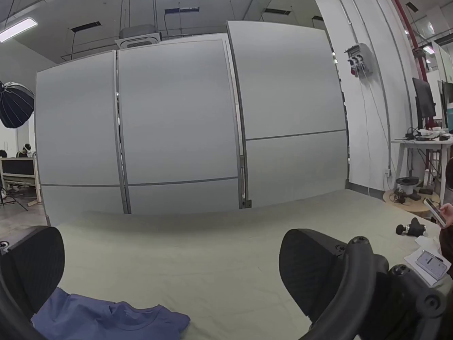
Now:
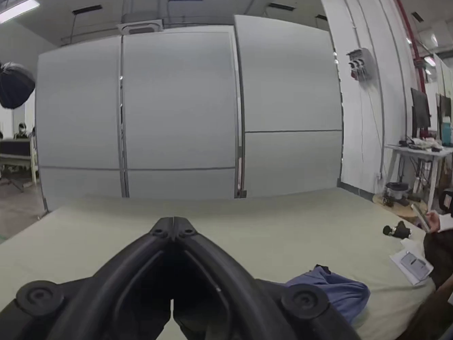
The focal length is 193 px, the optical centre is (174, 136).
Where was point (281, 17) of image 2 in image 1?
[276, 20]
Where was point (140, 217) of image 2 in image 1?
[143, 233]
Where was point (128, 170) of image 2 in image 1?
[129, 185]
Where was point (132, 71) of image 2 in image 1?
[129, 86]
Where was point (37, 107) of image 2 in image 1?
[37, 124]
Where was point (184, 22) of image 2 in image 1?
[182, 34]
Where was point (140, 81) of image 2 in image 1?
[136, 95]
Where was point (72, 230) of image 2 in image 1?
[70, 247]
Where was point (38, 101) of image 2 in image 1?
[37, 118]
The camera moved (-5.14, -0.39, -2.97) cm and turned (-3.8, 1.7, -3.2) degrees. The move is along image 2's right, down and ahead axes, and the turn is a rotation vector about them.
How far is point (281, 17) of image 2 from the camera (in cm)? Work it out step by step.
In image 1: (276, 20)
Lens distortion: too large to triangulate
Estimated depth ~ 619.5 cm
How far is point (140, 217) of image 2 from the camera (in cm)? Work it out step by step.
In image 1: (143, 233)
Lens distortion: too large to triangulate
Estimated depth ~ 96.6 cm
